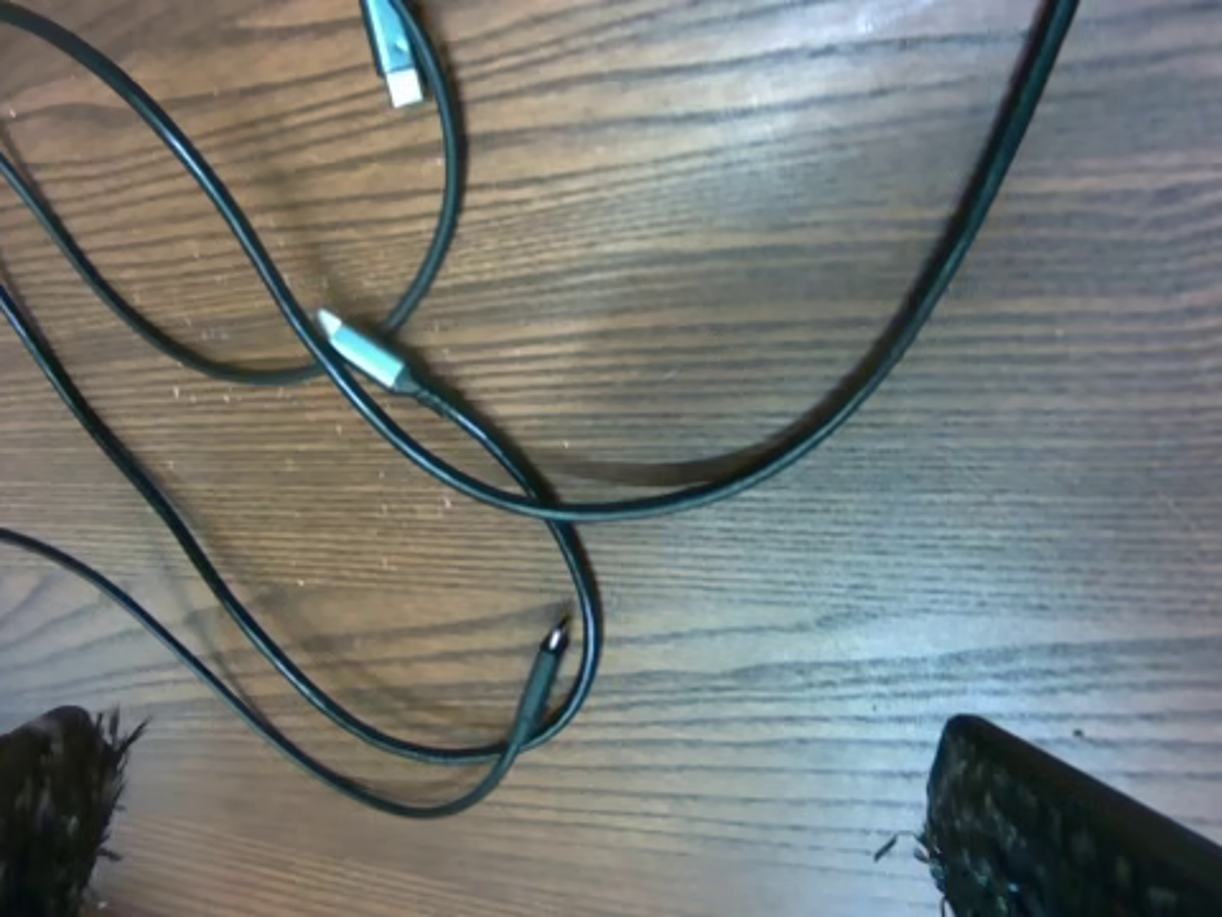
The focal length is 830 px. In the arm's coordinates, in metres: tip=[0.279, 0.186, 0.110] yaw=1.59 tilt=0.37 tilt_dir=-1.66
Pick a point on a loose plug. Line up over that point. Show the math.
Loose plug: at (553, 648)
Going straight down, the gripper lands at: (717, 422)
Gap right in the image ≈ -0.039 m
Gap up in the image ≈ -0.071 m
Image right, in the arm's axes = (cos(yaw), sin(yaw)) = (cos(1.59), sin(1.59)) = (-0.019, 1.000)
Image up, in the arm's axes = (-sin(yaw), cos(yaw)) = (-1.000, -0.019)
Move = gap right * image right + gap up * image up = -0.039 * (-0.019, 1.000) + (-0.071) * (-1.000, -0.019) = (0.072, -0.038) m
Target = tip + move = (0.279, 0.186) + (0.072, -0.038) = (0.351, 0.148) m
Distance to move = sqrt(0.072^2 + (-0.038)^2) = 0.081 m
Lined up to begin with (within 0.02 m)? 0.081 >= 0.02, so no
